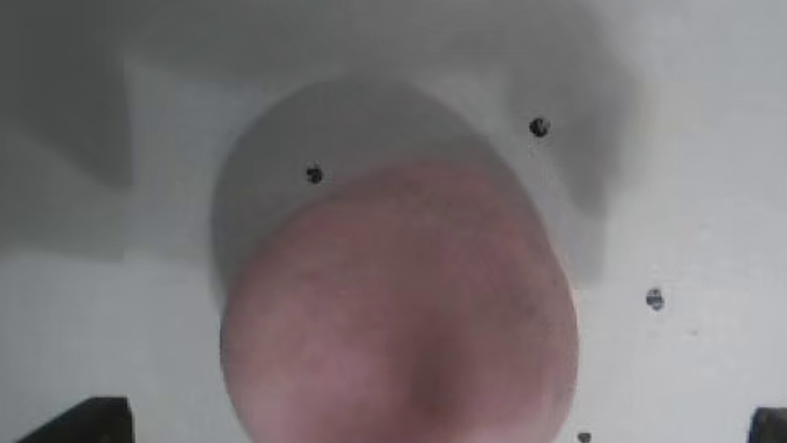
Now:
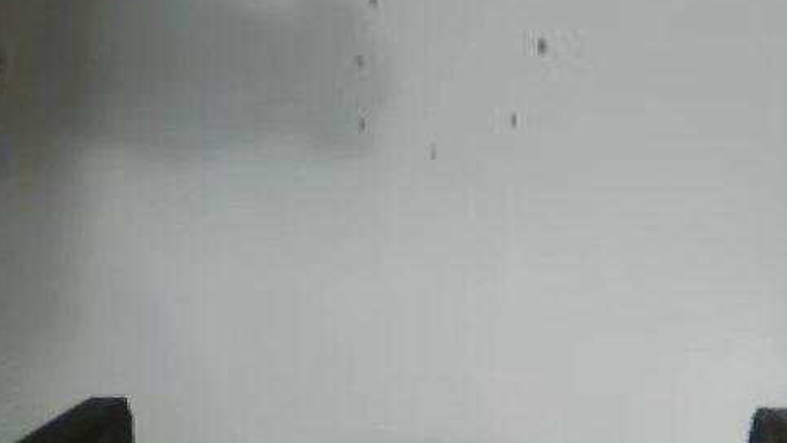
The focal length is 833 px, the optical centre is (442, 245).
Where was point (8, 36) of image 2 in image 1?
out of view
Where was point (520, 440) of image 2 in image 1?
out of view
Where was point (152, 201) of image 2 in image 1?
out of view
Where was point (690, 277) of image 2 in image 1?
out of view
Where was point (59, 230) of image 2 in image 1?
out of view
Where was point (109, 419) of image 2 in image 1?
on the gripper
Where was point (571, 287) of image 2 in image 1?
out of view
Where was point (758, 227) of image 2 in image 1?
out of view
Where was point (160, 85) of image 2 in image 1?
out of view
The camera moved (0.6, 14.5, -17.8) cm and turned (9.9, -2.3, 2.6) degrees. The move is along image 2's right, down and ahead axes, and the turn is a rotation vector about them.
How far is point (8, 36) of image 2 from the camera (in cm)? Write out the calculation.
Match in image 1: out of view, so can't triangulate
Estimated depth ≈ 37.5 cm
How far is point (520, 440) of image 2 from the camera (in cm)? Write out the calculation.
Match in image 1: out of view, so can't triangulate
Estimated depth ≈ 36.9 cm
